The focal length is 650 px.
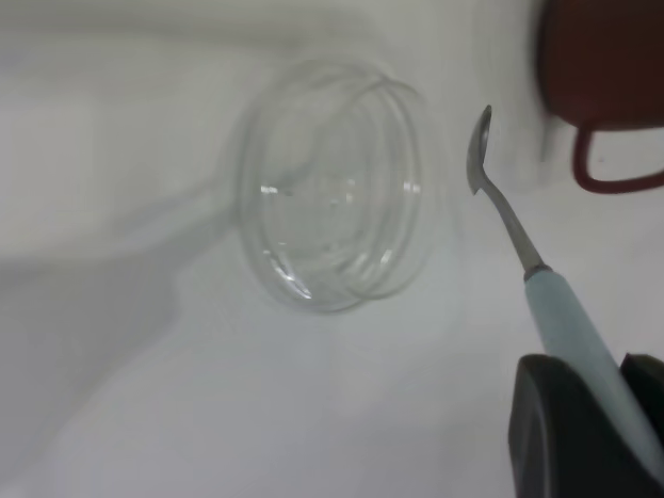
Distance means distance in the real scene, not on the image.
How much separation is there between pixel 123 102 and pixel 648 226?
47.4cm

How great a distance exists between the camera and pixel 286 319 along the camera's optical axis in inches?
9.17

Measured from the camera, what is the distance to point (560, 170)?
1.270 ft

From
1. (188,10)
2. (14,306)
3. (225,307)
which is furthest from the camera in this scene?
(225,307)

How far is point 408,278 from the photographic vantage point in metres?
0.287

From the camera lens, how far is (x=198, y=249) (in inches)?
7.84

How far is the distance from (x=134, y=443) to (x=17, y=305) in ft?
0.186

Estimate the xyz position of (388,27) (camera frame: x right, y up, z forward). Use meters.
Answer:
(0.022, 0.085, 0.251)

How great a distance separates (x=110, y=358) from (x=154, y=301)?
0.065 feet

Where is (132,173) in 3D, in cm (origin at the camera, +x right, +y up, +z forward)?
(-5.4, 2.1, 17.9)

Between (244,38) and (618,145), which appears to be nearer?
(244,38)

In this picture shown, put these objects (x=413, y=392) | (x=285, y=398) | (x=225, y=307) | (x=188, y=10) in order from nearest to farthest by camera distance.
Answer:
(x=188, y=10) < (x=225, y=307) < (x=285, y=398) < (x=413, y=392)

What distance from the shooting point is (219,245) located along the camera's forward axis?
0.672 ft

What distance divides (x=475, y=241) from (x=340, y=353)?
107 mm

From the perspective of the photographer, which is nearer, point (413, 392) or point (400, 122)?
point (400, 122)

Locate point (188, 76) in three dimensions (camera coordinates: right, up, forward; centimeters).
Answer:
(-4.1, 4.9, 18.8)

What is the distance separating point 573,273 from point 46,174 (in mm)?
350

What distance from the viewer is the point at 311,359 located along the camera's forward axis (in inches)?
9.70

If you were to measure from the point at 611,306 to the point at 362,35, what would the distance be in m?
0.344

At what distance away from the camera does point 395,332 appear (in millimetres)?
286

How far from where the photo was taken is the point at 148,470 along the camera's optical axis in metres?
0.198

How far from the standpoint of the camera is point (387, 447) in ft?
0.967

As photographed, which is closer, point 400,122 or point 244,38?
point 244,38
